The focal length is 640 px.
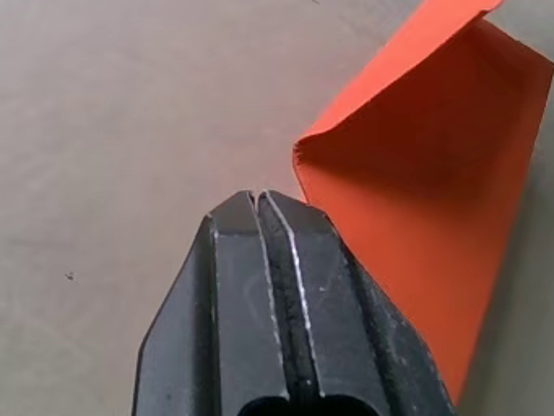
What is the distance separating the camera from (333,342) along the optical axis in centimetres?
6.5

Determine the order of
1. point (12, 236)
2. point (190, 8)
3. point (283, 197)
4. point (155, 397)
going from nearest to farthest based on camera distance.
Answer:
1. point (155, 397)
2. point (283, 197)
3. point (12, 236)
4. point (190, 8)

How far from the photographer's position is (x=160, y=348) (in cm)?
6.6

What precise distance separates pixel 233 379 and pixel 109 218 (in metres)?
0.07

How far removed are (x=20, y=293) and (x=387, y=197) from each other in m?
0.08

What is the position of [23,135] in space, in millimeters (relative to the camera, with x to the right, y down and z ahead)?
(-53, -15, 128)

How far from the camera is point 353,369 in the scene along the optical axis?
6.3 centimetres

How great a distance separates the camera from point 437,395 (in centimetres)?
6.6

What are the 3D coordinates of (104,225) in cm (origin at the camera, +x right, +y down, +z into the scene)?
(-3.4, 0.3, 12.3)

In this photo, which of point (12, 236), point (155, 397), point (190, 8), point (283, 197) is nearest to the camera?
point (155, 397)

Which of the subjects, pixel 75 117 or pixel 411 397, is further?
pixel 75 117

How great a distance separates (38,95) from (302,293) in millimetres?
92

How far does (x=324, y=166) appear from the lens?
5.64 inches

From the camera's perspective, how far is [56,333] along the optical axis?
0.11 meters

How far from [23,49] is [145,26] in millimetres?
33

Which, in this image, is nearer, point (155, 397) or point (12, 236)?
point (155, 397)

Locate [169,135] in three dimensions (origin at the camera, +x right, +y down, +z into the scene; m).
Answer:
(-0.024, -0.016, 0.141)

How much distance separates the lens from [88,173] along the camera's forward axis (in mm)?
129

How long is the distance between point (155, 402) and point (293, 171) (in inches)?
3.41

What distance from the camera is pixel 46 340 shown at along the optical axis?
109mm

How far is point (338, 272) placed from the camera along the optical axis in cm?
7.3

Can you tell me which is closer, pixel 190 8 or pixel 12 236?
pixel 12 236

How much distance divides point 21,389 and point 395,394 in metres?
0.07
